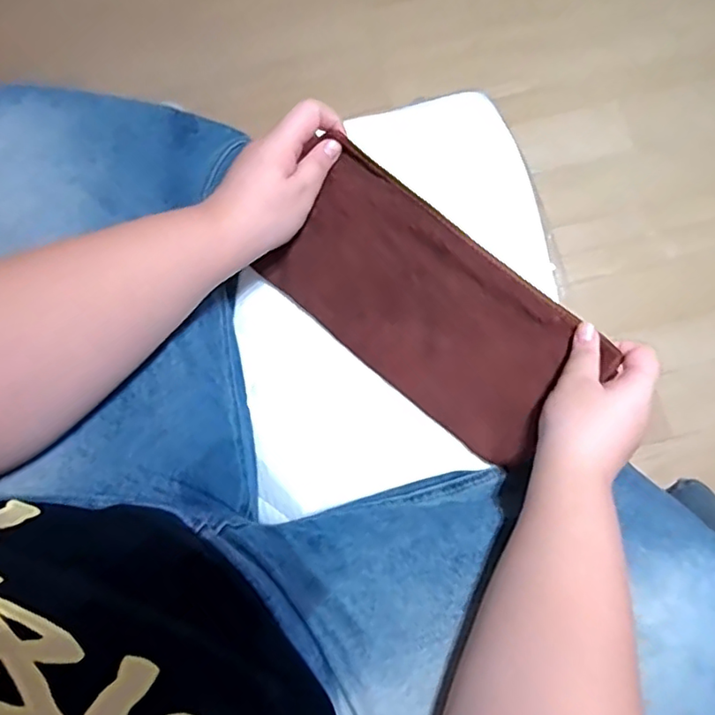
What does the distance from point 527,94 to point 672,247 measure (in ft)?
1.286

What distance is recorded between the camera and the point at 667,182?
109.4 centimetres

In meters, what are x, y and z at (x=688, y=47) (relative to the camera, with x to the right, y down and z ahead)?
(0.643, -0.604, 1.150)

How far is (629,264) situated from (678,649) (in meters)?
0.802

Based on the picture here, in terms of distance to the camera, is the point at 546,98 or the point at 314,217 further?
the point at 546,98

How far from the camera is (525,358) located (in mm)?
496

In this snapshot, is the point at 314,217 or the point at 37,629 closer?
the point at 37,629

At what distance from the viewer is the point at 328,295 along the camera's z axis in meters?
0.516

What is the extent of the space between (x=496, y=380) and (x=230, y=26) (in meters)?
0.971

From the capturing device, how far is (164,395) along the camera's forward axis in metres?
0.448

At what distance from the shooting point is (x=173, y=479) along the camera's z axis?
17.12 inches

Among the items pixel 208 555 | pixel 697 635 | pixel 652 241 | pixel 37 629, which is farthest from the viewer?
pixel 652 241

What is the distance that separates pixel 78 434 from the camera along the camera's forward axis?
1.344 feet

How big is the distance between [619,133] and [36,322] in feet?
3.636

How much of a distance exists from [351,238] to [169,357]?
0.591 feet

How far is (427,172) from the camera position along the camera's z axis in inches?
21.88

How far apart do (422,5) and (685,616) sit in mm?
1121

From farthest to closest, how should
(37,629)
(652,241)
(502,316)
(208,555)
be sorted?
(652,241) → (502,316) → (208,555) → (37,629)

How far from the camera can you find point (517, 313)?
49.9 centimetres

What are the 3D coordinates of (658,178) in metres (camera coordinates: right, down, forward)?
(0.560, -0.332, 1.097)

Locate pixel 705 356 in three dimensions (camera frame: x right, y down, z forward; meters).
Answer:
(0.607, -0.002, 1.030)

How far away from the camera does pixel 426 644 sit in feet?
1.300

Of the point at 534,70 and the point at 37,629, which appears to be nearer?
the point at 37,629
